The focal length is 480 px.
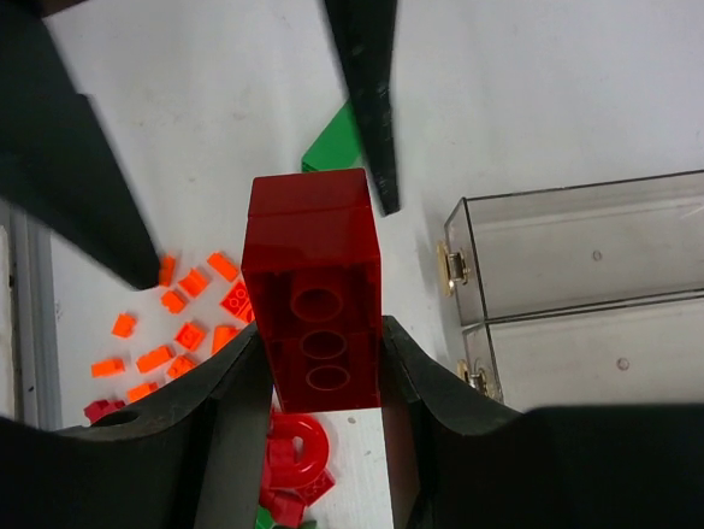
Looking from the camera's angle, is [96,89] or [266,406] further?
[96,89]

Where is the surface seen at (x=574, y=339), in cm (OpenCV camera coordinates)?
(16.2, 5.4, 34.7)

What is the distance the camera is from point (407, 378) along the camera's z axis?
0.09m

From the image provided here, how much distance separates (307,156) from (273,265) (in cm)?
23.1

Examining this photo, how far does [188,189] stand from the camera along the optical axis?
37.1 cm

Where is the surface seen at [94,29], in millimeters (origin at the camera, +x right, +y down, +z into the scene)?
(-221, -202, 401)

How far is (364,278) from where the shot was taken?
0.379 feet

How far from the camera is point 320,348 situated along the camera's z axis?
0.433 feet

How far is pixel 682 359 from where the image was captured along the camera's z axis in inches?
13.52

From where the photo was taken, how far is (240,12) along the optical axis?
403mm

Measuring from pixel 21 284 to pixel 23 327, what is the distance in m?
0.03

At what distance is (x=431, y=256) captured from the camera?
0.36 m

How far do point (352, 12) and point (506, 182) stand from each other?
31.1 cm

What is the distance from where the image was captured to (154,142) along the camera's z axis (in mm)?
380

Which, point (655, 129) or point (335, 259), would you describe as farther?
point (655, 129)

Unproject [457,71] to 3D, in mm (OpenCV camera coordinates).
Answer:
(87, -158, 390)

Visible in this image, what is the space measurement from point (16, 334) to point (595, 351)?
1.409 feet

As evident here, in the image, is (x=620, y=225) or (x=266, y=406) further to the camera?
(x=620, y=225)

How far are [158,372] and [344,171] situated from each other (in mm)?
272

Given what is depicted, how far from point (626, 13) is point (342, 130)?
0.27m

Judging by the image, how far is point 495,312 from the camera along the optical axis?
1.153ft

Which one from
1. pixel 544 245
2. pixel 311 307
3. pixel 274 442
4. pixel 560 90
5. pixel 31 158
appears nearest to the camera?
pixel 31 158

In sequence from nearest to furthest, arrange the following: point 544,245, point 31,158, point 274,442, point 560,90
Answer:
point 31,158 → point 274,442 → point 544,245 → point 560,90
